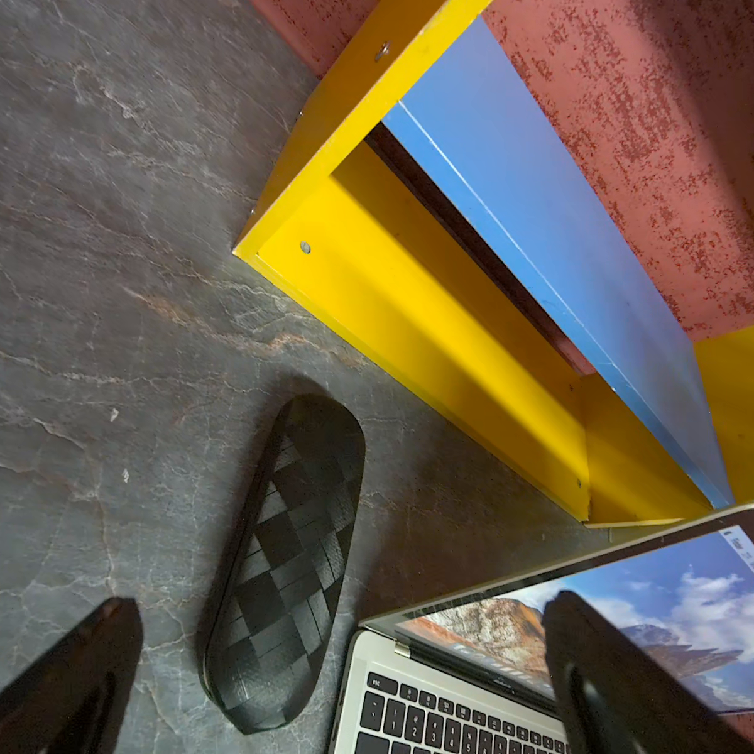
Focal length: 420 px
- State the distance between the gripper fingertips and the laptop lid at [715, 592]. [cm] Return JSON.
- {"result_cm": 20.4}
